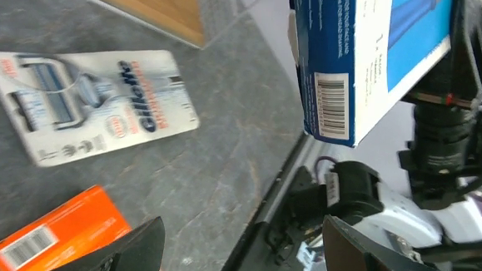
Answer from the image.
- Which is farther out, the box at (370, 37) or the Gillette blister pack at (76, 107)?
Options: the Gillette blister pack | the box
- the Gillette blister pack
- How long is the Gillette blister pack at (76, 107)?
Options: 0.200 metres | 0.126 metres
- 0.200 metres
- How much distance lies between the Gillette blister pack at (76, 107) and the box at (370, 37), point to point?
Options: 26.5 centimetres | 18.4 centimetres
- 26.5 centimetres
